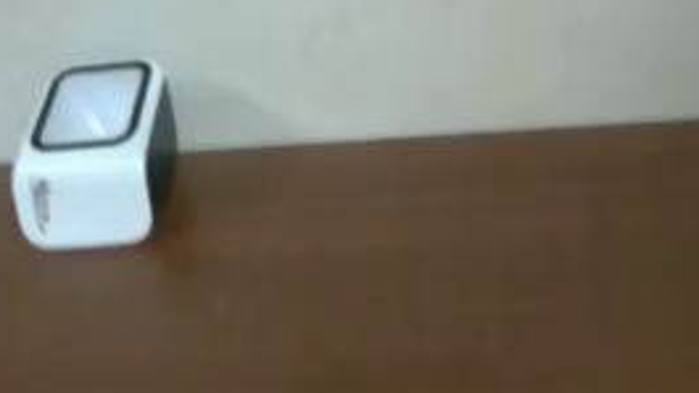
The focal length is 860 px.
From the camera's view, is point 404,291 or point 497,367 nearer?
point 497,367

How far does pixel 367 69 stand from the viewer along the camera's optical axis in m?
0.642

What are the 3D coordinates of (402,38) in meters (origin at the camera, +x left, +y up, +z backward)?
(-0.039, 0.117, -0.627)

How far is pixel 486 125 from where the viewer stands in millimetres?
653

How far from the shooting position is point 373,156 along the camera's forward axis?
0.643m

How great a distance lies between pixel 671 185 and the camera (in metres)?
0.555

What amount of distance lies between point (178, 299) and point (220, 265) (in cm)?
3.8

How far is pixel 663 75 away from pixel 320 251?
0.940ft

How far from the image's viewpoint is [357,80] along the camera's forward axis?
0.646m

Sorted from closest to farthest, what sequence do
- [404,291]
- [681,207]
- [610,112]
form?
[404,291] < [681,207] < [610,112]

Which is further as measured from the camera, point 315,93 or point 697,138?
point 315,93

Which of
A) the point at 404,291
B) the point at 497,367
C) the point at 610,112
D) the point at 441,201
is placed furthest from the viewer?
the point at 610,112

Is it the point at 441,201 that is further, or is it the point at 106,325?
the point at 441,201

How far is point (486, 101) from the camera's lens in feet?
2.110

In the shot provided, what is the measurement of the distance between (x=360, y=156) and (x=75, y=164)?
0.207m

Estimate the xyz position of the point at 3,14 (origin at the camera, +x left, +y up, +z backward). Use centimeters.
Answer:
(26.6, 14.0, -65.0)

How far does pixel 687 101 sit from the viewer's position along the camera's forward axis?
624 mm

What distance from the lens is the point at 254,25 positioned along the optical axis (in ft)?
2.078

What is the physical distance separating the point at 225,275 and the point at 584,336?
0.215 m

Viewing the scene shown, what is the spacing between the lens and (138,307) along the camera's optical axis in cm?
51.3

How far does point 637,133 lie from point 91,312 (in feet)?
1.307

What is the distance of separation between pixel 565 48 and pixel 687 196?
0.142 meters

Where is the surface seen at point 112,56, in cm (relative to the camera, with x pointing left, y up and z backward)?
(18.4, 10.9, -65.8)
